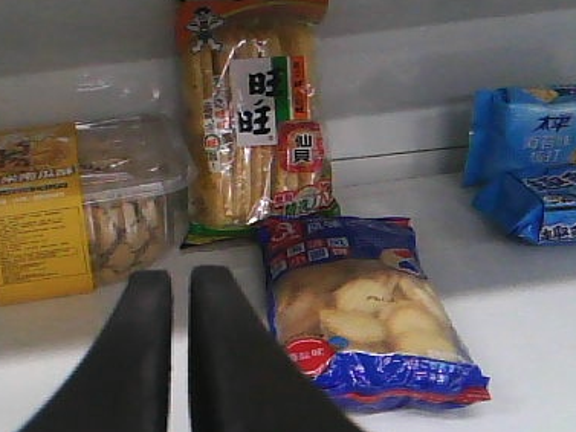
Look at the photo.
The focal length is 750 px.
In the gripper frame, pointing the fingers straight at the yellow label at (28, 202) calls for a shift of 10 centimeters to the left and 15 centimeters down.
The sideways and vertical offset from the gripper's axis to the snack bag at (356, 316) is 11 centimeters to the right and 19 centimeters down.
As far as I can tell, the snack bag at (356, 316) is 45 centimeters from the camera.
